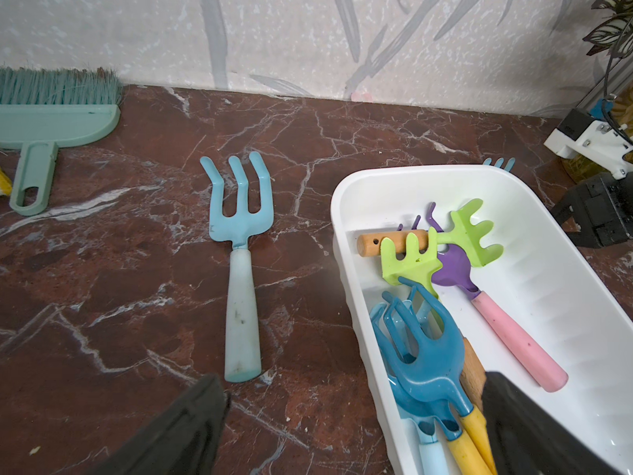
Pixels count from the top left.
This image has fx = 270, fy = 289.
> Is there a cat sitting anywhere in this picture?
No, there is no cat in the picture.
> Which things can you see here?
Small hand rakes, a white bin, a green brush and robot parts
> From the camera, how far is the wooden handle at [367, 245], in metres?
Estimated at 0.266m.
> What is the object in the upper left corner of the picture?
It is a pale green hand brush with bristles.
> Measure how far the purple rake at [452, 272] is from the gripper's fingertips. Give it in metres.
Roughly 0.233m.
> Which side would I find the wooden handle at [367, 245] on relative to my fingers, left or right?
That's right.
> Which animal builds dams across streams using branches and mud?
The beaver
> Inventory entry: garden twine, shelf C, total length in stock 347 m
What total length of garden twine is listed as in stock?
347 m
